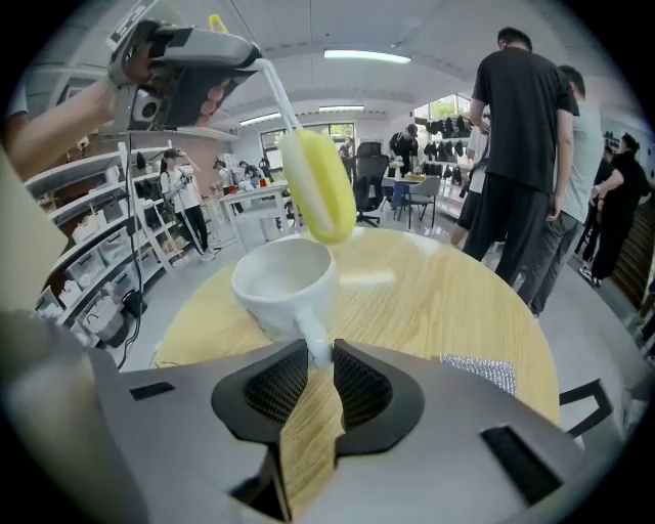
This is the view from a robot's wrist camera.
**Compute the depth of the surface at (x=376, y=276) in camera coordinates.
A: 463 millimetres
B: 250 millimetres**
B

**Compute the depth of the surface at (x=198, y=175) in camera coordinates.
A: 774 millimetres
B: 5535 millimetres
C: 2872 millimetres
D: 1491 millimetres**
C

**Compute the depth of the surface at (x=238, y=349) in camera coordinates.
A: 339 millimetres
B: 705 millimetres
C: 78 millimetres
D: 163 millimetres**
D

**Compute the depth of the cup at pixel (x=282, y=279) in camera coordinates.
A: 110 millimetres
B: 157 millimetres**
B

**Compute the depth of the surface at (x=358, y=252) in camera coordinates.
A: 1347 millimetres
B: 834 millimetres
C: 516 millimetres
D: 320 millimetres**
D

